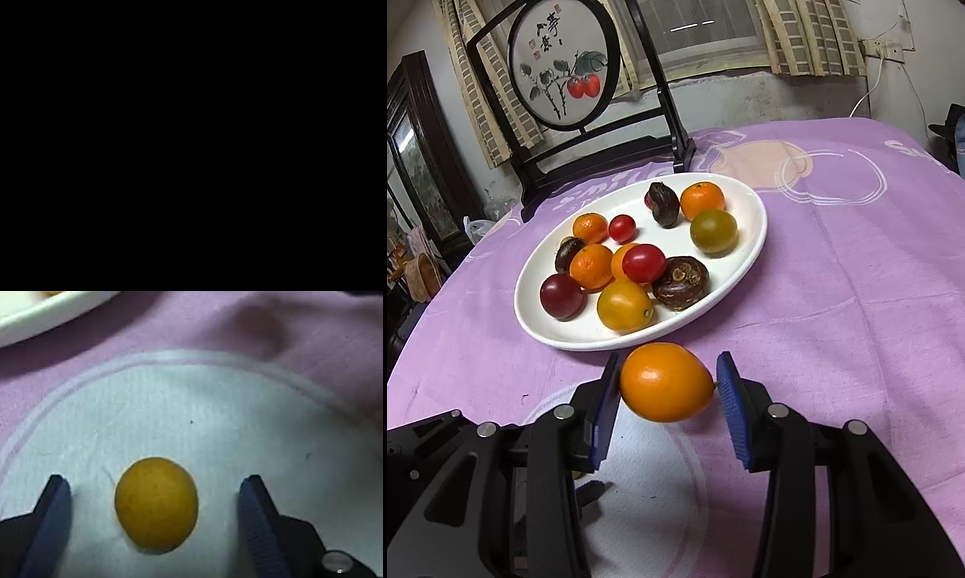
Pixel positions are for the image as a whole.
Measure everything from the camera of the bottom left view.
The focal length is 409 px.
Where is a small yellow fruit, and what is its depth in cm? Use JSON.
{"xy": [155, 514], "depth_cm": 10.8}
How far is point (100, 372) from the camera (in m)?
0.162
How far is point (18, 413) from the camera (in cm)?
15.1
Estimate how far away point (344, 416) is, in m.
0.146
